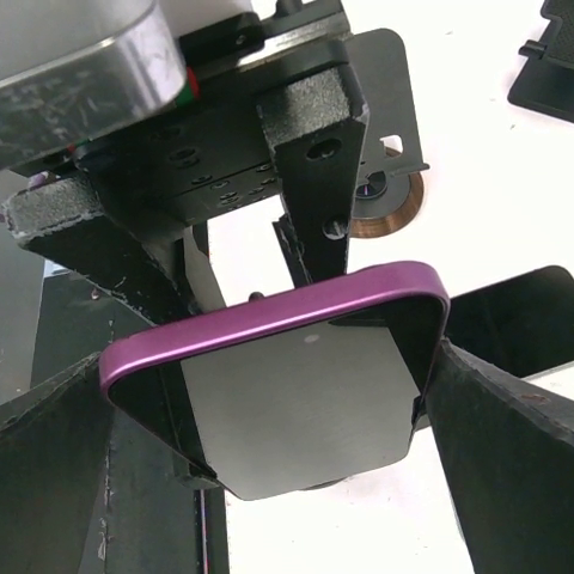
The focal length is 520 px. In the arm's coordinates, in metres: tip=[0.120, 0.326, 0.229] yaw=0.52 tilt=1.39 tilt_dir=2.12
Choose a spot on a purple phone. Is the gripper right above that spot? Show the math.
Purple phone: pixel (274, 383)
Spot straight below the gripper: (269, 353)
Error right in the picture ≈ 0.005 m
Error up in the picture ≈ -0.019 m
Picture right, in the arm's axes = (cos(yaw), sin(yaw)) = (cos(0.52), sin(0.52)) = (0.868, 0.497)
Picture up, in the arm's axes = (-sin(yaw), cos(yaw)) = (-0.497, 0.868)
Move = error right · picture right + error up · picture up = 0.005 · (0.868, 0.497) + (-0.019) · (-0.497, 0.868) = (0.014, -0.014) m
Target = tip + move = (0.120, 0.326) + (0.014, -0.014) = (0.134, 0.312) m
Length of the move = √(0.014² + (-0.014)²) = 0.01980 m
Lined up (within 0.02 m)? 0.01980 < 0.02, so yes
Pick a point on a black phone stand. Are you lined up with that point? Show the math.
Black phone stand: pixel (562, 80)
Spot straight below the gripper: (269, 353)
Error right in the picture ≈ 0.225 m
Error up in the picture ≈ 0.314 m
Picture right, in the arm's axes = (cos(yaw), sin(yaw)) = (cos(0.52), sin(0.52)) = (0.868, 0.497)
Picture up, in the arm's axes = (-sin(yaw), cos(yaw)) = (-0.497, 0.868)
Move = error right · picture right + error up · picture up = 0.225 · (0.868, 0.497) + 0.314 · (-0.497, 0.868) = (0.039, 0.384) m
Target = tip + move = (0.120, 0.326) + (0.039, 0.384) = (0.159, 0.710) m
Length of the move = √(0.039² + 0.384²) = 0.386 m
Lined up (within 0.02 m)? 0.386 ≥ 0.02, so no
